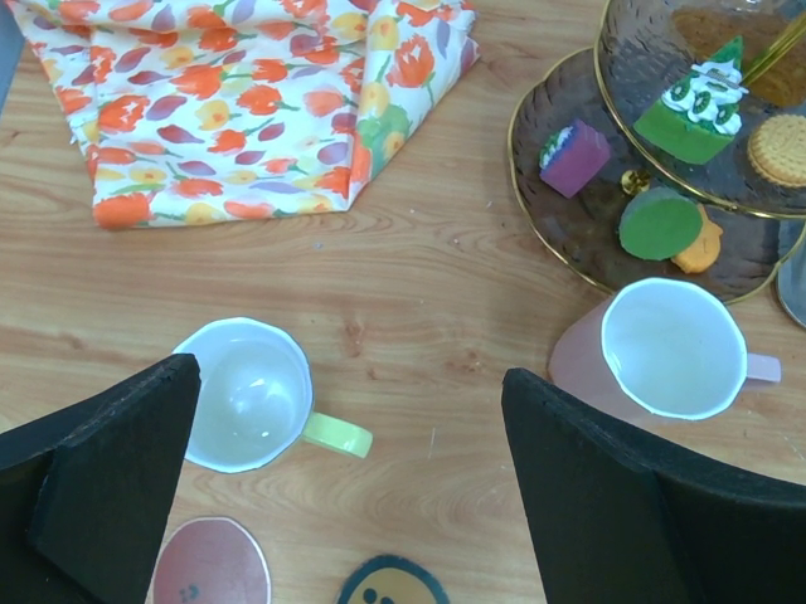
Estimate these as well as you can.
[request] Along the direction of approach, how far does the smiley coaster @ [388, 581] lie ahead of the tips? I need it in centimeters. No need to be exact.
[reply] 1 centimetre
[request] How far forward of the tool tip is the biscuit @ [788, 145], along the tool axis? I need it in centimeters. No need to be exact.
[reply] 21 centimetres
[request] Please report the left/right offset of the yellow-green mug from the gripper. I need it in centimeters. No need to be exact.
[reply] left by 7 centimetres
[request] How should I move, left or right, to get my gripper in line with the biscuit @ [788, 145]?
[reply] right
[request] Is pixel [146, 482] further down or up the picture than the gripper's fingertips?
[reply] down
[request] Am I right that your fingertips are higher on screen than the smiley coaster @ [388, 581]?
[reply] yes
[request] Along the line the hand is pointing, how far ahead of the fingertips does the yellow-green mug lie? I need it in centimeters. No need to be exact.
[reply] 11 centimetres
